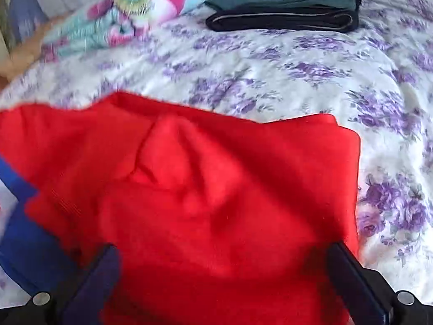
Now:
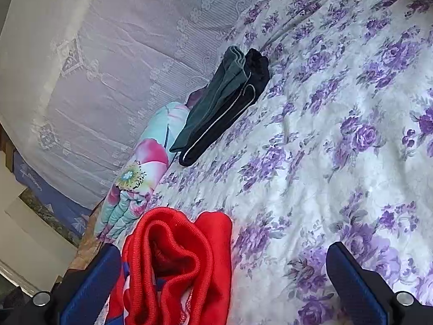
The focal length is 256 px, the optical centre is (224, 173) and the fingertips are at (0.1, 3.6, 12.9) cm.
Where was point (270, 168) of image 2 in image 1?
[399, 124]
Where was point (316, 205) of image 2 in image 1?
out of view
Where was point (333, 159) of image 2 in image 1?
out of view
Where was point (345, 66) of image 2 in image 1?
out of view
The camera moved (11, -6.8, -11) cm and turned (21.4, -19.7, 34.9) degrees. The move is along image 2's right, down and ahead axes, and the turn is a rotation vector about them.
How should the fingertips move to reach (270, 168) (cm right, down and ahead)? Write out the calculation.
Match in image 1: (399, 124)
Lens distortion: too large to triangulate
Estimated depth: about 24.2 cm
Right of the camera = (x - centre x) * depth / focal length = (270 - 224) * 24.2 / 256 = 4.3 cm
Down from the camera = (y - centre y) * depth / focal length = (168 - 173) * 24.2 / 256 = -0.5 cm
From the fingertips = (right, down, depth) - fingertips = (4.3, -0.5, 24.2) - (0.1, 3.6, 12.9) = (4.2, -4.1, 11.3) cm
If I closed now, would that point be between the fingertips? no
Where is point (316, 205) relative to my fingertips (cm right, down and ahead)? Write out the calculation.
Match in image 1: out of view, so can't triangulate
Estimated depth: about 15.8 cm
Right of the camera: about 5.9 cm
Down from the camera: about 2.1 cm
From the fingertips = (right, down, depth) - fingertips = (5.9, 2.1, 15.8) - (0.1, 3.6, 12.9) = (5.8, -1.5, 2.9) cm
If I closed now, would that point be between the fingertips? no
